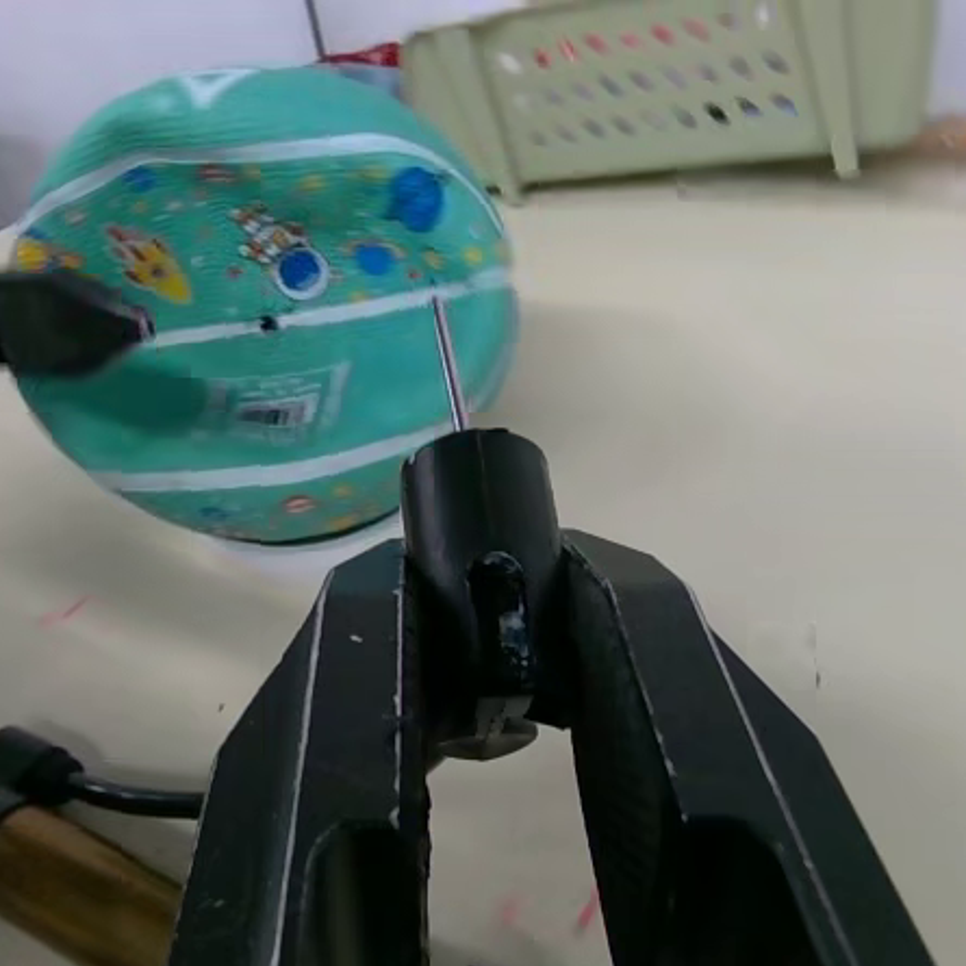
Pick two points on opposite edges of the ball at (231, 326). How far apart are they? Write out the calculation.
Real size ~ 15.2 cm
Opposite edges: (96, 479), (415, 118)
Apparent size = sqrt((415 - 96)**2 + (479 - 118)**2) = 482 px
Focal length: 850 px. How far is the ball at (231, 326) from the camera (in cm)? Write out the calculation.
Depth = focal length * real size / apparent size = 850 * 15.2 / 482 = 26.8 cm
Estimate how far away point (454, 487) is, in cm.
9.1
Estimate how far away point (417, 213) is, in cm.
25.1
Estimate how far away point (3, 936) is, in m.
0.230
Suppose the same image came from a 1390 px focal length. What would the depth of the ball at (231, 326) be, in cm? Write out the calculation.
Depth = focal length * real size / apparent size = 1390 * 15.2 / 482 = 43.8 cm
